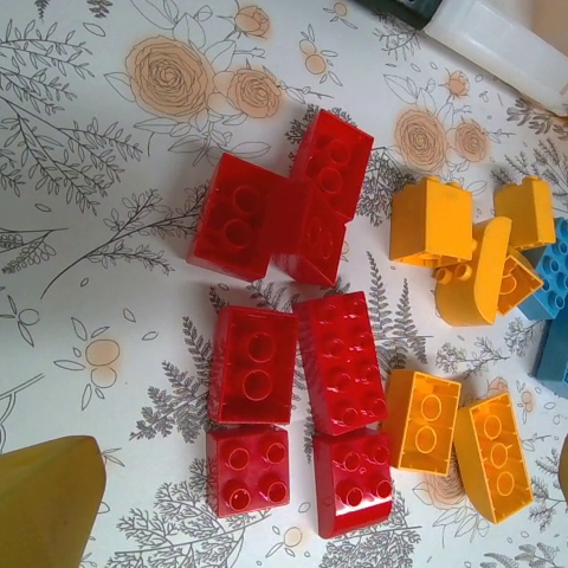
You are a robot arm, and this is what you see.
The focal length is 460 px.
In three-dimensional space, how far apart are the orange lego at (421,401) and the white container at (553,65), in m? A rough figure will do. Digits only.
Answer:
0.22
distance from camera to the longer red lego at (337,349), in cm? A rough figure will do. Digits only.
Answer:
22
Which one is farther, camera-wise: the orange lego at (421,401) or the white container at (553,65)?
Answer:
white container
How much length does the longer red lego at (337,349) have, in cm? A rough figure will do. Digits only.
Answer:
6
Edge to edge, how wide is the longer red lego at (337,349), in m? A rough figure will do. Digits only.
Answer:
0.03
